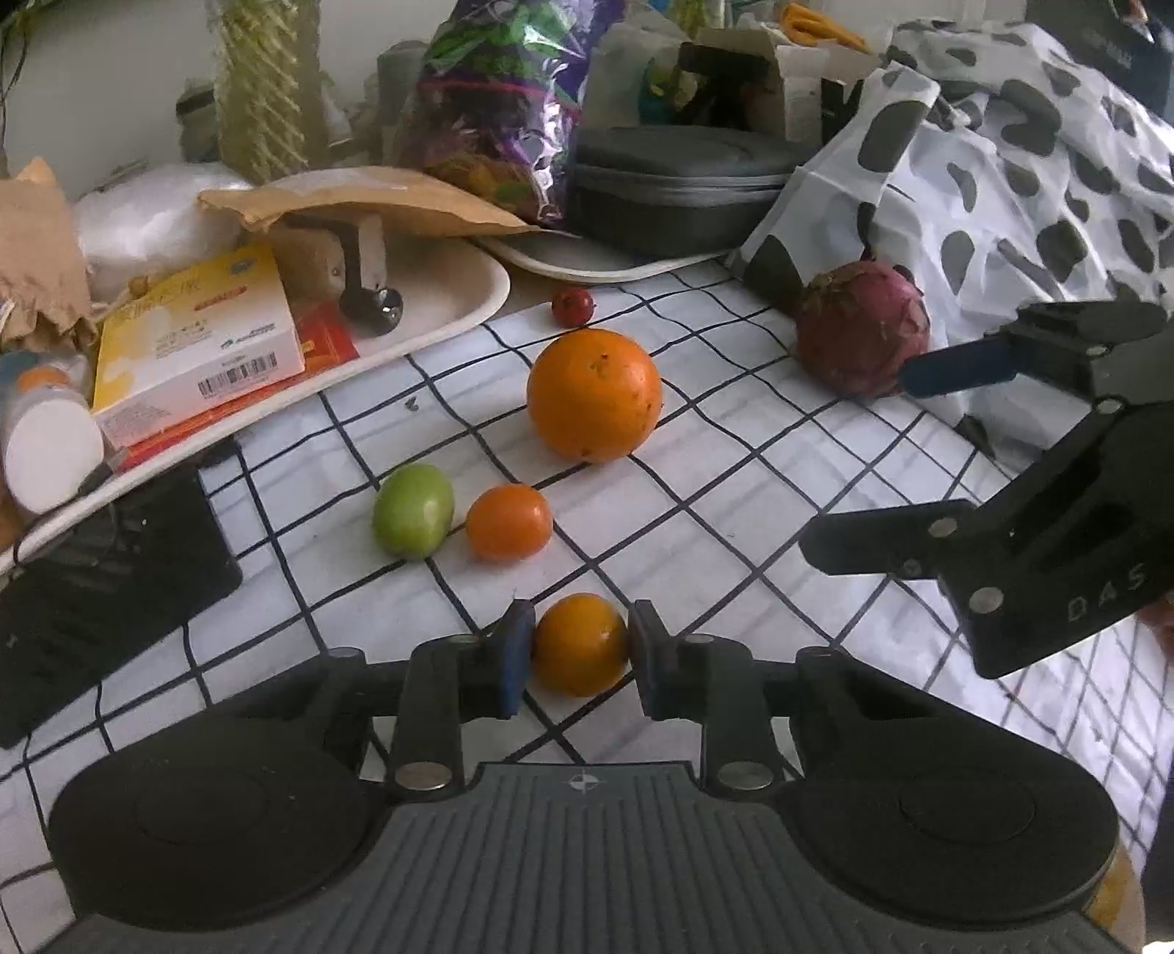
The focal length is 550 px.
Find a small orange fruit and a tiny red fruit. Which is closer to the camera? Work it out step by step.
Small orange fruit: at (580, 646), depth ≈ 14.6 cm
Tiny red fruit: at (571, 307), depth ≈ 28.0 cm
Comparison: 14.6 < 28.0
Closer: small orange fruit
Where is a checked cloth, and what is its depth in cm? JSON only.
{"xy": [734, 514], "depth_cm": 21.2}
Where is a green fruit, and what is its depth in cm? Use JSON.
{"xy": [413, 511], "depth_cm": 17.4}
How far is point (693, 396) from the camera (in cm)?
25.7
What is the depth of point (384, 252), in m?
0.284
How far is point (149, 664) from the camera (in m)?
0.140
